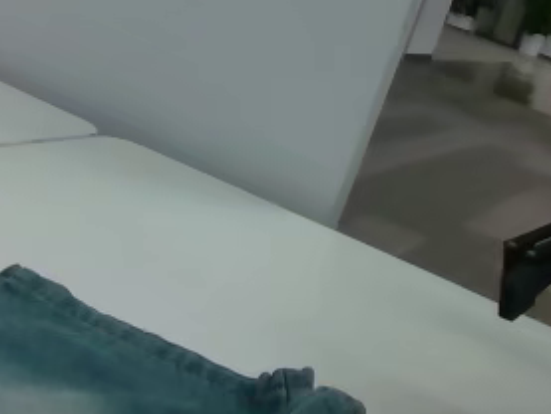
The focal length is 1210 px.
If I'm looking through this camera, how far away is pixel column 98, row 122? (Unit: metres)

1.071 metres.

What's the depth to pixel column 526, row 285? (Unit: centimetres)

58.5 centimetres.

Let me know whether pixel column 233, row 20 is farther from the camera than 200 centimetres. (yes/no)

No.

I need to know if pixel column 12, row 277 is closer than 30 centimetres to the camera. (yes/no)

No.

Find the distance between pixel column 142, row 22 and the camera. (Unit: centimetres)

104.4 centimetres.

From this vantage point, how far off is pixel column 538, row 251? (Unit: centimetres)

58.4 centimetres.

